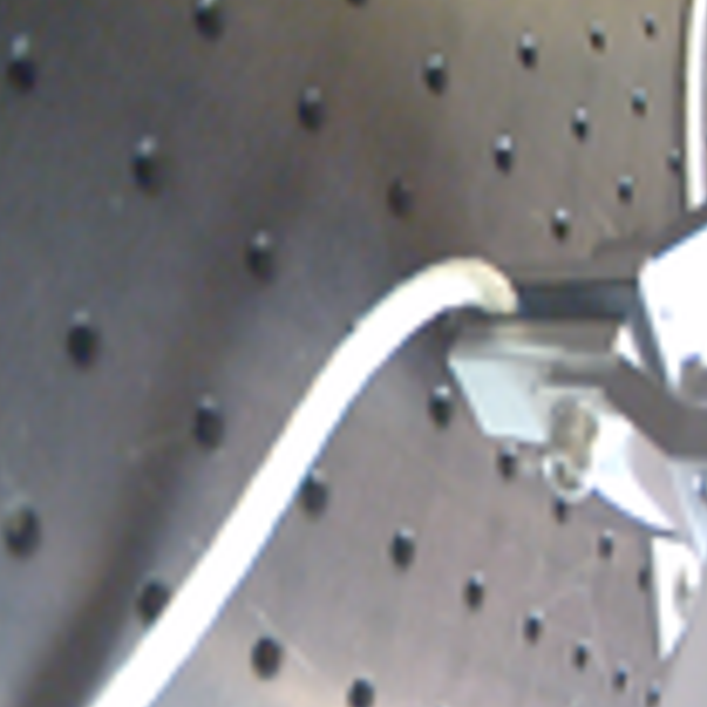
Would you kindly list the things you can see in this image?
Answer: I can see a white cable or tube, a surface with many dark holes, a metallic bracket-like part, and some white and dark parts at the right edge.
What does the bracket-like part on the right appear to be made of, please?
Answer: It appears to be made of metal.
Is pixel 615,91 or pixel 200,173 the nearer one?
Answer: pixel 200,173
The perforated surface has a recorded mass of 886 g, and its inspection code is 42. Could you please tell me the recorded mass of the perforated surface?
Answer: The recorded mass of the perforated surface is 886 g.
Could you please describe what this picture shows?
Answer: The picture is a blurry close-up of a thick white cable or tube curving in front of a greyish surface dotted with rows of dark holes, with some metallic and white parts on the right.
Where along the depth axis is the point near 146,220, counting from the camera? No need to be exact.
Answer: about 114 millimetres
